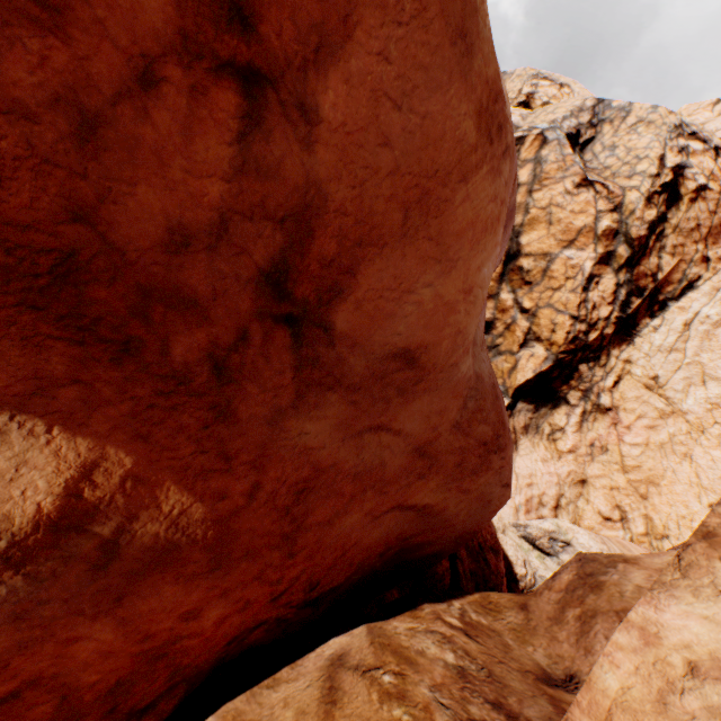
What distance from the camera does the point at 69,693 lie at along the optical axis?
2584 mm

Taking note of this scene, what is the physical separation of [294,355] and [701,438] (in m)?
26.0

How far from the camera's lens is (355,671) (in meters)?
3.41

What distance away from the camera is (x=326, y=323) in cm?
309

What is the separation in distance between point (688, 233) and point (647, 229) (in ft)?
9.67

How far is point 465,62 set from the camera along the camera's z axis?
260 cm

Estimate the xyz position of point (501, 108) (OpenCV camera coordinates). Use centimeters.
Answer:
(128, -228, 326)

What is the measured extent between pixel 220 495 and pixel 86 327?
1.48 m

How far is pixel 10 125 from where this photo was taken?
5.32 feet

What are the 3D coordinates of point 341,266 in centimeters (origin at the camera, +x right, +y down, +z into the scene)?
(-15, -75, 287)

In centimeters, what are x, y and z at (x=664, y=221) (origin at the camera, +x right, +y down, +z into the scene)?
(1642, -753, 1950)

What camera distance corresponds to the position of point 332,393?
10.7 ft

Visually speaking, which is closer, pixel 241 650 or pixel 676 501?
pixel 241 650

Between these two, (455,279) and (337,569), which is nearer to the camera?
(455,279)

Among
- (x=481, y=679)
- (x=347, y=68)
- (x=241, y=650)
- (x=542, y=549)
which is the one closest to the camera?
(x=347, y=68)

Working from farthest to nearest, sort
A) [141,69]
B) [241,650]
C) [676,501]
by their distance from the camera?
[676,501], [241,650], [141,69]

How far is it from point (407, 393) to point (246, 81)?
3019 mm

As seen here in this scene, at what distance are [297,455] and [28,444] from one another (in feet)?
5.78

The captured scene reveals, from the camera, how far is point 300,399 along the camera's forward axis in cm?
304

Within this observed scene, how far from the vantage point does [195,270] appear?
2264mm

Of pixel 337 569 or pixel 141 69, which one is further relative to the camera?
pixel 337 569

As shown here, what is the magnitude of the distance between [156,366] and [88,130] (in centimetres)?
130

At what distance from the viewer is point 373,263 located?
2.99 m
